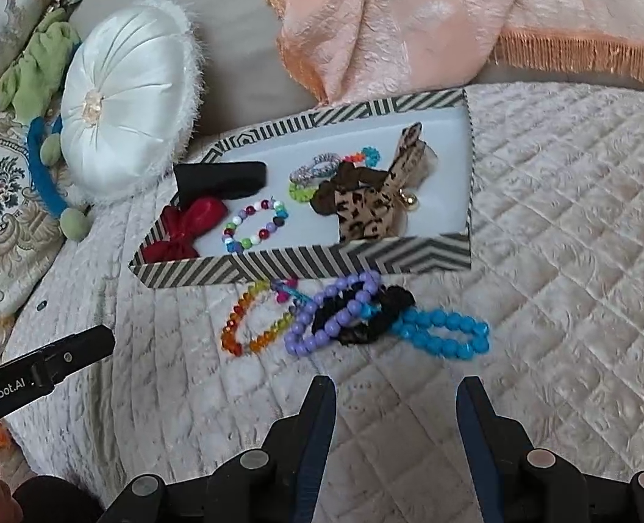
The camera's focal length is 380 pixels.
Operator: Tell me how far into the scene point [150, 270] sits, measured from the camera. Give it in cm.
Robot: 34.5 cm
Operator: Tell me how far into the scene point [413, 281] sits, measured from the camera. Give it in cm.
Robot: 25.1 cm
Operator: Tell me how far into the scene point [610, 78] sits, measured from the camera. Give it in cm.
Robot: 33.7 cm
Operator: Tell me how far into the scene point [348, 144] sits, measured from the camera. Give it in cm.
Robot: 41.4 cm
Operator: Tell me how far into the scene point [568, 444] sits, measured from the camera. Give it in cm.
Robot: 13.7 cm
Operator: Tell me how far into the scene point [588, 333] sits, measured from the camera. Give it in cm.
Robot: 17.2 cm
